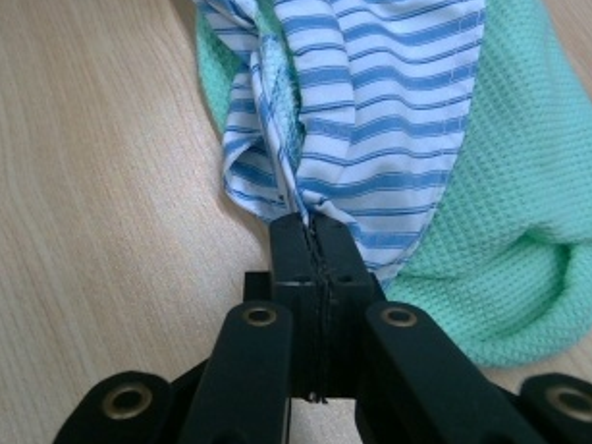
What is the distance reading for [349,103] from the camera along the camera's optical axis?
0.329 feet

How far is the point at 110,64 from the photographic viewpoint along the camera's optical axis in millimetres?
130

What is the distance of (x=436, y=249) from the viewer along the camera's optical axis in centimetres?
12.5

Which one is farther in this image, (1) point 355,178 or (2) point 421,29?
(2) point 421,29

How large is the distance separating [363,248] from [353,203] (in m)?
0.011

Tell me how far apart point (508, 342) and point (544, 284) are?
0.027 m

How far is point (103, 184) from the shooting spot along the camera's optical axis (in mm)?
117

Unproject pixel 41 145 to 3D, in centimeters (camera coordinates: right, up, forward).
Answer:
(-7.4, 2.2, 11.7)

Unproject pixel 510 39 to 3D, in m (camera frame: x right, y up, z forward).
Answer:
(0.067, 0.058, 0.136)

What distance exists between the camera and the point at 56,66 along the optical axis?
0.412 ft

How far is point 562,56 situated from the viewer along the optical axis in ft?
0.488

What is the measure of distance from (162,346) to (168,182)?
0.047 meters

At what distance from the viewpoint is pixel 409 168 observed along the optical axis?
4.12 inches

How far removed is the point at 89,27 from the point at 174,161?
0.055 meters

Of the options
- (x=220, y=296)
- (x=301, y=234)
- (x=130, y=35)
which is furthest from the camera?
(x=130, y=35)

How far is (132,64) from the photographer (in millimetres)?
132

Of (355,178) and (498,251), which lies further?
(498,251)
